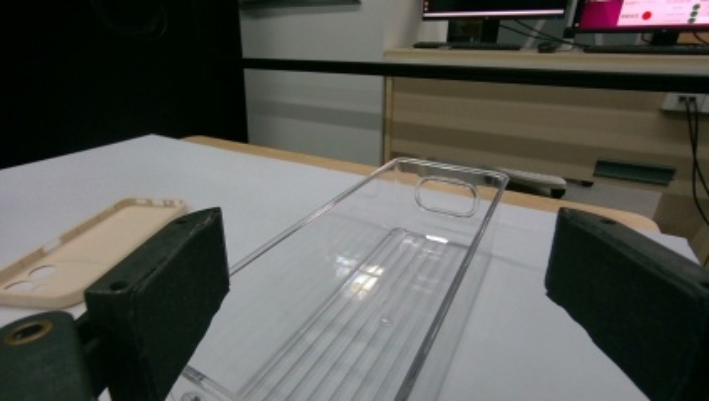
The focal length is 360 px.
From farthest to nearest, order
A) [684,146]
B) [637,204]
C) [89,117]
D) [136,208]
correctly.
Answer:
1. [637,204]
2. [89,117]
3. [684,146]
4. [136,208]

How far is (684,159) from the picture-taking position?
44.59 inches

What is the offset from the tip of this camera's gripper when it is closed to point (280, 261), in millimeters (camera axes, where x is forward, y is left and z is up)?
(94, 50, -28)

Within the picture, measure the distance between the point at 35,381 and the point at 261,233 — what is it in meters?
0.309

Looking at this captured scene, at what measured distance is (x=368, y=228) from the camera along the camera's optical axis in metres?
0.305

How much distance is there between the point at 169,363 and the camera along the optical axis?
0.069 metres

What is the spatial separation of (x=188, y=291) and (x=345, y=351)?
0.159 meters

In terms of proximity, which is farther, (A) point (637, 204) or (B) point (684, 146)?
(A) point (637, 204)

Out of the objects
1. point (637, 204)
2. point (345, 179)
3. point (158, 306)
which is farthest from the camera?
point (637, 204)

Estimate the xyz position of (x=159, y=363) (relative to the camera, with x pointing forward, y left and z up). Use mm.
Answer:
(66, 35, -30)

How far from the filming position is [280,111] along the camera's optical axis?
1.818m

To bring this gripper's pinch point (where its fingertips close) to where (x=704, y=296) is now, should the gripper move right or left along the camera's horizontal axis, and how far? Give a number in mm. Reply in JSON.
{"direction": "right", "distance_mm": 48}

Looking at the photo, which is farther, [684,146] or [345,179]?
[684,146]

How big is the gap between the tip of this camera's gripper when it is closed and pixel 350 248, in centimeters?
17.1

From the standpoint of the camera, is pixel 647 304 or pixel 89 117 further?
pixel 89 117

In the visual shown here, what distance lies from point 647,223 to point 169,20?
1706 mm

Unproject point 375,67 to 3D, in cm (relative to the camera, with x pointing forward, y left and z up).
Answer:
(118.8, -7.2, 43.3)

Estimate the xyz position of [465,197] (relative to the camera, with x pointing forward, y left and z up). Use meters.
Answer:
(0.283, -0.088, 0.001)

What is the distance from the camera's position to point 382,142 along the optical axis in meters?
1.617

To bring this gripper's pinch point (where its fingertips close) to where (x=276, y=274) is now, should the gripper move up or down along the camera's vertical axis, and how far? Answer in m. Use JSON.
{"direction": "down", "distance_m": 0.036}

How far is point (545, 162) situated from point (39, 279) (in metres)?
1.443

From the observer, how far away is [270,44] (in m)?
1.674

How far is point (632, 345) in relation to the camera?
0.235 ft

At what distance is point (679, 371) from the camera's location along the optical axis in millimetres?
62

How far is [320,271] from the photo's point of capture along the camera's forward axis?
24.8 centimetres

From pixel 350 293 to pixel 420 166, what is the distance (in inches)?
4.78

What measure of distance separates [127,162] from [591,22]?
1688mm
